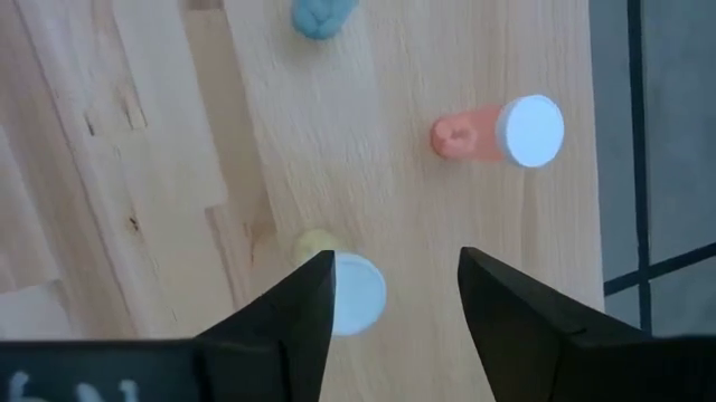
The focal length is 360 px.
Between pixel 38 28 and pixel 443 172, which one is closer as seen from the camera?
pixel 443 172

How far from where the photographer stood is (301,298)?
7.2 cm

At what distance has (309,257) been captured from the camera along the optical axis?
177 millimetres

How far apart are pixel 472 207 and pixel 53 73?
0.979 feet

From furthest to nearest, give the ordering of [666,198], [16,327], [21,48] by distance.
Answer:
1. [666,198]
2. [16,327]
3. [21,48]

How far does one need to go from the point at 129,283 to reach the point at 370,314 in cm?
25.2

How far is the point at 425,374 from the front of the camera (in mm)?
209

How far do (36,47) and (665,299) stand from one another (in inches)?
87.02

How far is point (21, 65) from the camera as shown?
9.71 inches

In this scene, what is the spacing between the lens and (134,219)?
11.06 inches

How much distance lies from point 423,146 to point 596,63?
1.52m

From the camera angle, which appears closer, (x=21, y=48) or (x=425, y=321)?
(x=425, y=321)

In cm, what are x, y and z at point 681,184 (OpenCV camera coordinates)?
(139.2, -8.7, 157.2)

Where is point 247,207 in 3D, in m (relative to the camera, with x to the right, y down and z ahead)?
(-0.098, 0.002, 0.306)

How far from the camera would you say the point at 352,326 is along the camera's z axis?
11.9cm

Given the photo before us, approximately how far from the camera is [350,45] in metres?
0.17

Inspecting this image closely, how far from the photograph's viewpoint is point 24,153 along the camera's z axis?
254mm
